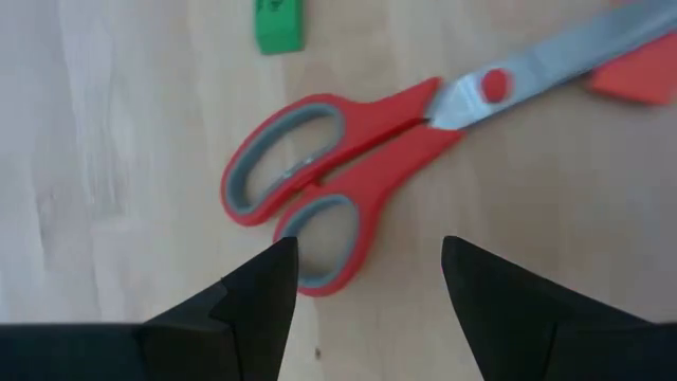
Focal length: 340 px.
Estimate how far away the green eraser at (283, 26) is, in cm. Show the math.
Physical span: about 2.1 cm
Edge pixels: (255, 27), (303, 26)
Apparent span = sqrt((303 - 255)^2 + (27 - 26)^2) = 48 px
Distance = focal length * physical span / apparent span = 340 * 2.1 / 48 = 14.9 cm
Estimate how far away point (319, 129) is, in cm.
14.2
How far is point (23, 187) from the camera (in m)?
0.218
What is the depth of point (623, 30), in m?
0.099
